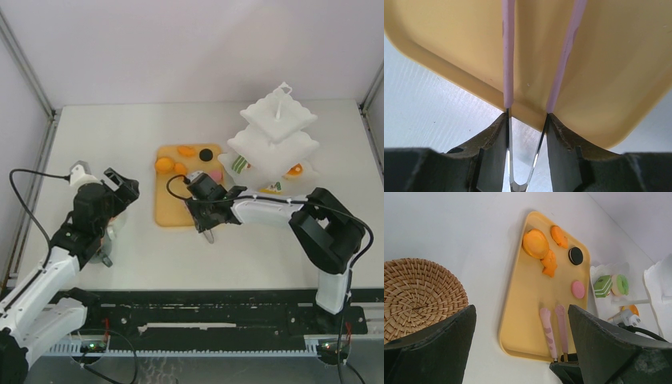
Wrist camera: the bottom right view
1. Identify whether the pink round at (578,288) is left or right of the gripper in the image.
I'm going with right.
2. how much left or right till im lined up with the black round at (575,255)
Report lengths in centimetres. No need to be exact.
Should be 14 centimetres to the right.
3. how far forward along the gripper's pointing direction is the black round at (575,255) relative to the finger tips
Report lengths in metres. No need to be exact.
0.26 metres or so.
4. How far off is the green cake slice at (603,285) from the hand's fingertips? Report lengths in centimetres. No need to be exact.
Distance is 38 centimetres.
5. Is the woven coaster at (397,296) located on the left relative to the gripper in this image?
Yep.
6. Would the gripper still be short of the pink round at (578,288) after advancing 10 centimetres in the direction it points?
Yep.
